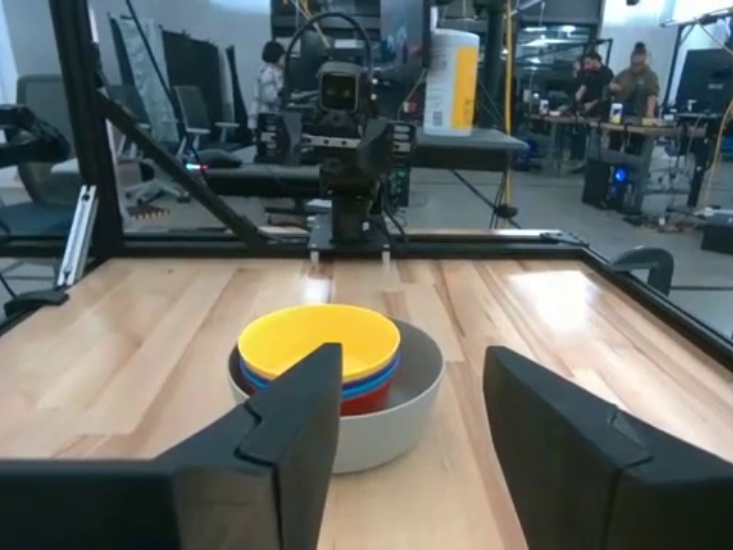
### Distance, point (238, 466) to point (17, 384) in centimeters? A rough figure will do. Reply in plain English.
They're about 48 cm apart.

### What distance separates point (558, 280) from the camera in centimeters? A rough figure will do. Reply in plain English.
Close to 70 cm.

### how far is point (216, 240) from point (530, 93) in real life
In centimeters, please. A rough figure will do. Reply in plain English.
The distance is about 487 cm.

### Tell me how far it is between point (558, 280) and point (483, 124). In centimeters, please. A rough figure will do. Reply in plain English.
I'd say 76 cm.

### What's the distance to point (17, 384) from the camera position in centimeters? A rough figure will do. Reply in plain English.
The depth is 43 cm.

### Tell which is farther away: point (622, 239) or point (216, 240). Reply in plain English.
Point (622, 239), it's more distant.

